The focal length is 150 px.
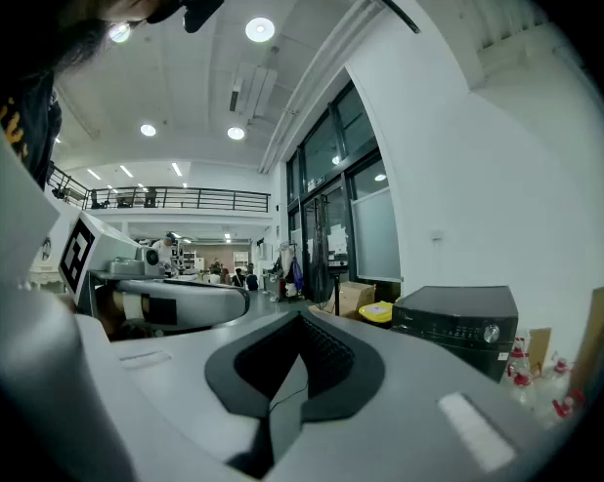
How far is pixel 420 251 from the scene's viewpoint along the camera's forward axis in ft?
3.645

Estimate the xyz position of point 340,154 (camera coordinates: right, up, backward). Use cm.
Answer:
(70.0, 156.4, -240.0)

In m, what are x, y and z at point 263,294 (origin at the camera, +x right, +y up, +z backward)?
(-1.116, -1.545, -4.073)

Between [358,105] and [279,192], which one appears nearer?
[358,105]

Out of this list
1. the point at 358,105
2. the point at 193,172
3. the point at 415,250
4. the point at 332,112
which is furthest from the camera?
the point at 193,172

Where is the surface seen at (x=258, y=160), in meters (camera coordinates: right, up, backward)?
(-1.636, 3.037, -5.032)

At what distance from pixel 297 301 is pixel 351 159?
3090 mm

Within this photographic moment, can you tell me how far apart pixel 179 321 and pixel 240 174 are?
5.896 m

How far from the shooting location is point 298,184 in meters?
3.930

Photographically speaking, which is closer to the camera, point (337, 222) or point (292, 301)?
point (337, 222)

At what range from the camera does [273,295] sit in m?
3.611

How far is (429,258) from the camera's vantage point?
1040 millimetres

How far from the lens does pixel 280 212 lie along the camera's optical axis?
14.559ft

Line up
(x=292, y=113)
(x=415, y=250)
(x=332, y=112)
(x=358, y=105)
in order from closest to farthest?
1. (x=415, y=250)
2. (x=358, y=105)
3. (x=332, y=112)
4. (x=292, y=113)

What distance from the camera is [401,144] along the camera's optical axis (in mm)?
1184

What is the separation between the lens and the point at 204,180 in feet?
14.152

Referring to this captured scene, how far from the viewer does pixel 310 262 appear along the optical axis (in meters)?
3.481

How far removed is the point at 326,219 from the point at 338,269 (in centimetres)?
190.1

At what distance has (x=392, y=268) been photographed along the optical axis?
1.692 m

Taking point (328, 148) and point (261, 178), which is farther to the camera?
point (261, 178)

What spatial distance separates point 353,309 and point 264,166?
17.793ft

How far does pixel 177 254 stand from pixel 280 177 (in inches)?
164.71

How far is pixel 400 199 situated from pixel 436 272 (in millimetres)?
759
